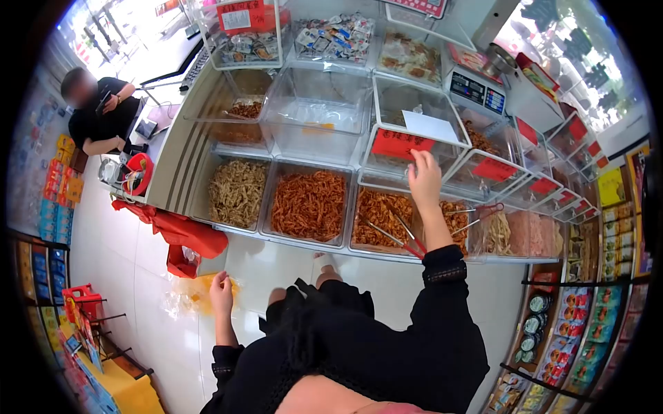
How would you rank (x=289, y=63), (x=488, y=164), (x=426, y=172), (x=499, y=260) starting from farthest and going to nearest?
(x=499, y=260), (x=289, y=63), (x=488, y=164), (x=426, y=172)

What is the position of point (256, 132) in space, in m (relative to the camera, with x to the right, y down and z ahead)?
(-0.293, -0.270, 0.745)

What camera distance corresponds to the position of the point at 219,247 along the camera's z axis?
935mm

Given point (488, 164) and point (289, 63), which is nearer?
point (488, 164)

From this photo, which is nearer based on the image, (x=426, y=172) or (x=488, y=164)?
(x=426, y=172)

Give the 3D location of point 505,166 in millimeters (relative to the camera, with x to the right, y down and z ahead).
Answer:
(549, -116, 508)

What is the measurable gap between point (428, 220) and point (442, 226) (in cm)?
3.2

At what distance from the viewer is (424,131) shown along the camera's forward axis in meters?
0.495

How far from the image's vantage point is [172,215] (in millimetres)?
670

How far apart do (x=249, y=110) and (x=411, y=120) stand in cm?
64.0

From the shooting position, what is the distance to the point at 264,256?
1.574 m

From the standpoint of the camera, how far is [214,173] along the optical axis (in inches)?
30.15

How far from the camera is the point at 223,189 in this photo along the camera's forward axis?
723mm

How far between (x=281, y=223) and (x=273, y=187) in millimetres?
149

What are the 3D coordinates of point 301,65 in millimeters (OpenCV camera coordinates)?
(-109, -475, 616)

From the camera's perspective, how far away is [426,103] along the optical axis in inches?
28.96

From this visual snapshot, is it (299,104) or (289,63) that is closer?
(289,63)

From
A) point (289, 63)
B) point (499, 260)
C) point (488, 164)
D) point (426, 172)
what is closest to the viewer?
point (426, 172)

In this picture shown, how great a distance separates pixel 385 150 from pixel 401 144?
63 mm

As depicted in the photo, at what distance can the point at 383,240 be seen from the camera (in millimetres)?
843

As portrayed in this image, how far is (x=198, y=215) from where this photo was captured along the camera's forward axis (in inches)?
27.74

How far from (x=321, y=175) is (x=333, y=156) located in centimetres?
8.8

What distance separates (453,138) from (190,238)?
1.044m
